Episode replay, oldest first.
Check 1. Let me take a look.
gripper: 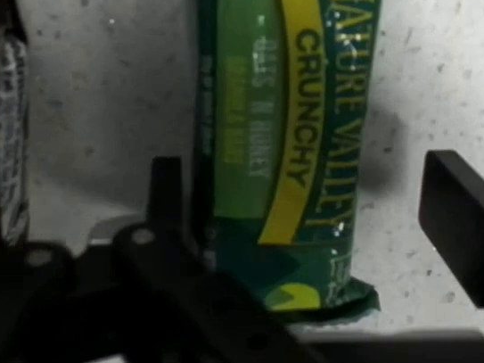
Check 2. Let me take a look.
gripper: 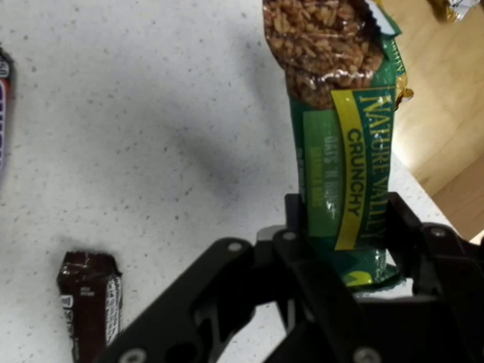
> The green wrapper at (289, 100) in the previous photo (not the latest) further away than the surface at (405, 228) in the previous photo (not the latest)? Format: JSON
{"result": false}
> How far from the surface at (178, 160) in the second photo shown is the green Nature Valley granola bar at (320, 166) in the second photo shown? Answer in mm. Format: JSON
{"result_mm": 107}
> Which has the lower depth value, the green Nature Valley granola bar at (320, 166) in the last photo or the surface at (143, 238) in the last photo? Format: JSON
{"result": "green Nature Valley granola bar at (320, 166) in the last photo"}
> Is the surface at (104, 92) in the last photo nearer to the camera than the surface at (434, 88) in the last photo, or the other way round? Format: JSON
{"result": "surface at (104, 92) in the last photo"}
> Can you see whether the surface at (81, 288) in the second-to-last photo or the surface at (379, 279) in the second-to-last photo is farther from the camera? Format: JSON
{"result": "surface at (379, 279) in the second-to-last photo"}
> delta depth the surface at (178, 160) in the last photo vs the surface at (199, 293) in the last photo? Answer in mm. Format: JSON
{"result_mm": 124}
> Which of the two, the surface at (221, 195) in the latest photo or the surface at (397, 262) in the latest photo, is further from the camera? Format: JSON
{"result": "surface at (221, 195) in the latest photo"}
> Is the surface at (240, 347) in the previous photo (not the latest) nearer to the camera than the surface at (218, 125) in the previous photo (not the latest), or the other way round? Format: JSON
{"result": "surface at (240, 347) in the previous photo (not the latest)"}
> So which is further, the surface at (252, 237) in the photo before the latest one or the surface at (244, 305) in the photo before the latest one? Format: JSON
{"result": "surface at (252, 237) in the photo before the latest one"}
